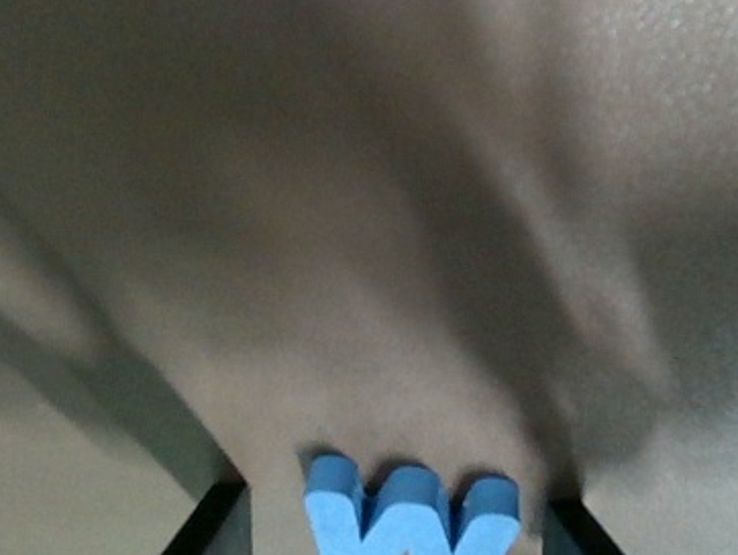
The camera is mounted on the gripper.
From this vantage point, how far off is point (27, 180), in m?
=> 0.111 m
checking depth order, point (722, 160) or point (27, 453) nearer the camera?
=> point (722, 160)
how far apart point (361, 188) and point (722, 160)
(in m)
=> 0.045 m
